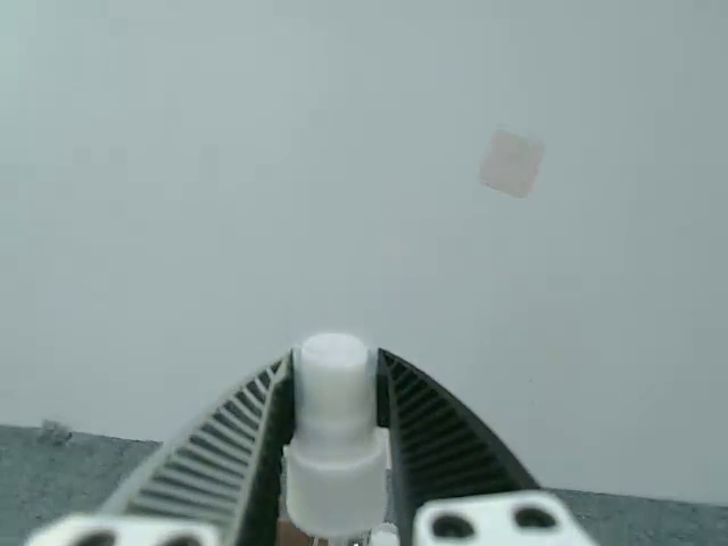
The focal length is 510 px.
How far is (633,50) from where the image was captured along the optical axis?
1.825ft

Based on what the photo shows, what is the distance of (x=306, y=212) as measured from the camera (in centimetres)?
57.9

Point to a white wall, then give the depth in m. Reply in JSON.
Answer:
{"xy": [226, 172], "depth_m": 0.561}

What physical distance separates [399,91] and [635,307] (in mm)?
402

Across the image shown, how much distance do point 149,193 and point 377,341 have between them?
0.31 meters

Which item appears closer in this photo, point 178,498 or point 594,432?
point 178,498

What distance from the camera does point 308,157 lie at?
0.57 m

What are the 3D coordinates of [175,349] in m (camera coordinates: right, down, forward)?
(-0.219, 0.084, 0.608)

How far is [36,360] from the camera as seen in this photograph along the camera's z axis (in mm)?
588

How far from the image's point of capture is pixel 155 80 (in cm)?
52.5

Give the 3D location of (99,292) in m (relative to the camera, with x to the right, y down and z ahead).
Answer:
(-0.291, 0.016, 0.574)

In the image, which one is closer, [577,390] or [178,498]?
[178,498]

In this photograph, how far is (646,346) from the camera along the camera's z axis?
67.1 cm

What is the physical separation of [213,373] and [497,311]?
360 millimetres

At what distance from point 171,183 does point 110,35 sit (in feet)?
0.50

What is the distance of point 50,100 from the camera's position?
0.53 meters

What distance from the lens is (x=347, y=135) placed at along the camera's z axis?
1.855 ft

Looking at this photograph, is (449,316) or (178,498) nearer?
(178,498)
